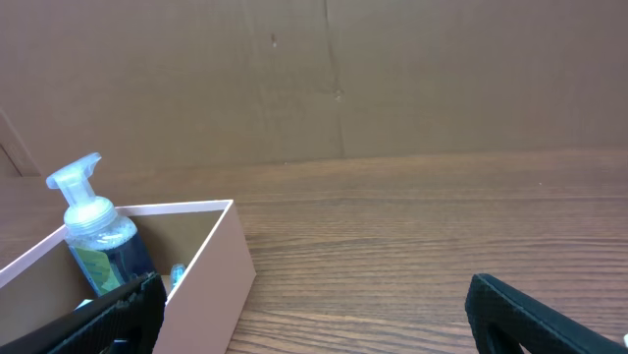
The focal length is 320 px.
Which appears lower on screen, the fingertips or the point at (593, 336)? the point at (593, 336)
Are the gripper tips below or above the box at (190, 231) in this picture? below
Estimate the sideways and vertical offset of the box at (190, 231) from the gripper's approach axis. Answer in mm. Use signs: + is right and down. [-137, 134]
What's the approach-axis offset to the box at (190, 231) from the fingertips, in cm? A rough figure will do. 23
